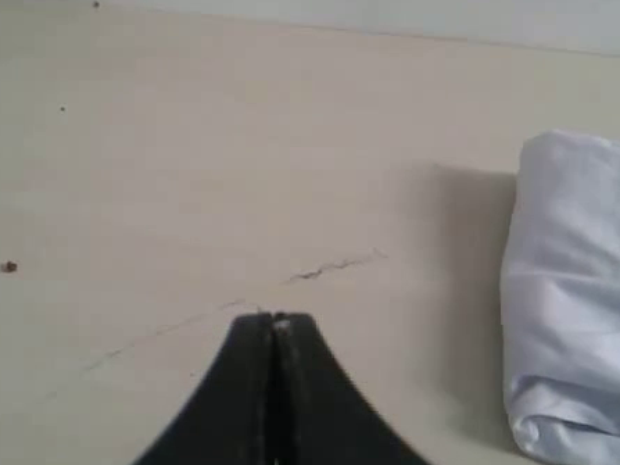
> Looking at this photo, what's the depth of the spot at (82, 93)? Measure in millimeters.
approx. 510 millimeters
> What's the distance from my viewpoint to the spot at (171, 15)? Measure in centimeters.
approx. 63.3 centimeters
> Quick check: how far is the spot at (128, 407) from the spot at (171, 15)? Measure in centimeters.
approx. 43.4 centimeters
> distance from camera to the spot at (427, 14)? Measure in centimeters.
approx. 62.6 centimeters
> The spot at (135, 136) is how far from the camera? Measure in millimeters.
approx. 472 millimeters
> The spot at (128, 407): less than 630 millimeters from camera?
yes
